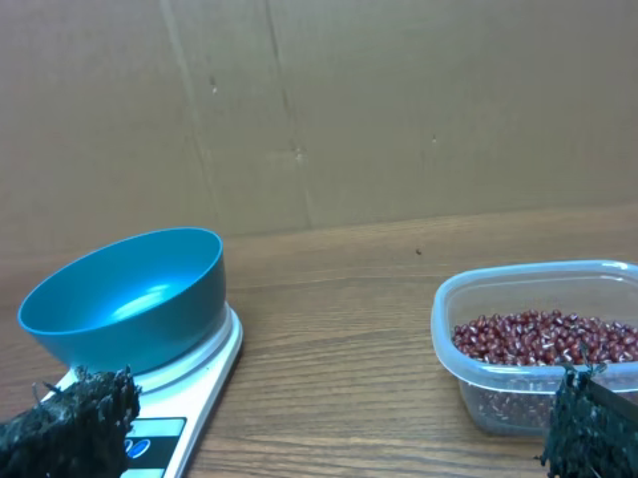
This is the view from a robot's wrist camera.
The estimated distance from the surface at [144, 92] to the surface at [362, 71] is thirty-one centimetres.
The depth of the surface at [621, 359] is twenty-seven centimetres.
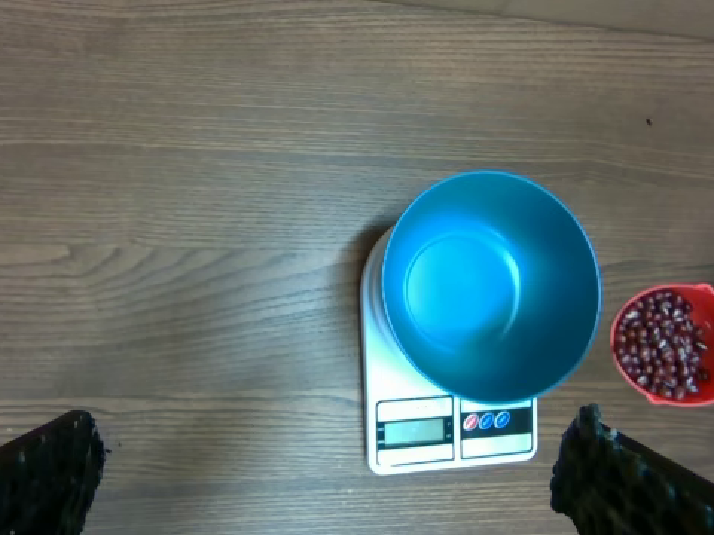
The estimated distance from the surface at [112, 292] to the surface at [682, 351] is forty-three centimetres.
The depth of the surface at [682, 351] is thirty-four centimetres.
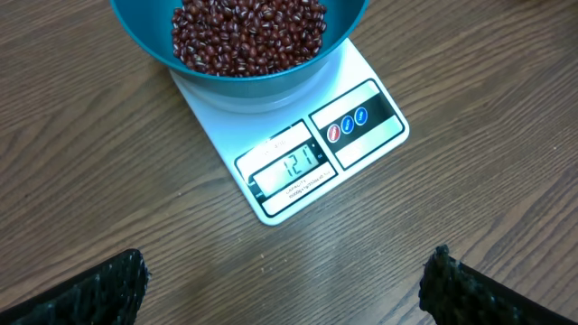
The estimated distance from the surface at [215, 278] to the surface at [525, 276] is twenty-six centimetres.
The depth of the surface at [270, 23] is twenty-two centimetres.
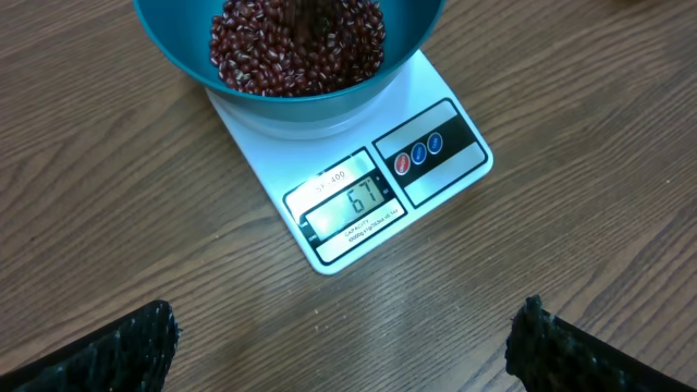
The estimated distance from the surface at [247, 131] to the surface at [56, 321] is eighteen centimetres.
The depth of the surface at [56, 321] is twenty-three centimetres.
